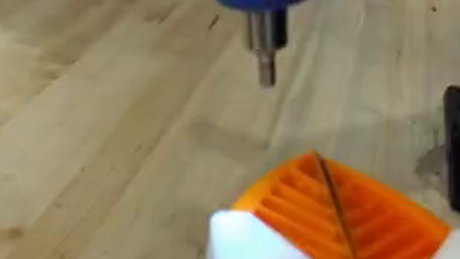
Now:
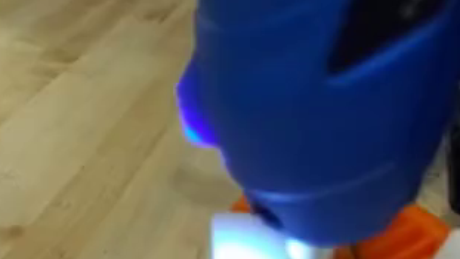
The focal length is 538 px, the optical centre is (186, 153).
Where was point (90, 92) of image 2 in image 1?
[90, 93]
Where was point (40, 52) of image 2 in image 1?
[40, 54]
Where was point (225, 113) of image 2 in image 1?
moved
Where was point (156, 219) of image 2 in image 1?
[156, 220]
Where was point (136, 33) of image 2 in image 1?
[136, 34]
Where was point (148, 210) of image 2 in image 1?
[148, 211]
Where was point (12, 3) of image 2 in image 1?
[12, 5]
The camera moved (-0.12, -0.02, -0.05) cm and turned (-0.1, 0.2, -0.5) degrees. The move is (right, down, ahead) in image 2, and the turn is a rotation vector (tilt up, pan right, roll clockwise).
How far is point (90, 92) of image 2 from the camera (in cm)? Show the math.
Same point in image 1: (90, 93)
Lens distortion: small
Corrected for the turn = (90, 93) rotated by (0.1, -0.2, 0.5) degrees = (89, 91)
Parallax in x = 89 - 90 = -1 px, too small to triangulate
Depth by eye ~ 53.5 cm
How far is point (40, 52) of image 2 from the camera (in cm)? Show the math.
Same point in image 1: (40, 54)
Lens distortion: small
Corrected for the turn = (40, 54) rotated by (0.1, -0.2, 0.5) degrees = (39, 52)
Parallax in x = 39 - 40 = -1 px, too small to triangulate
Depth by eye ~ 59.5 cm
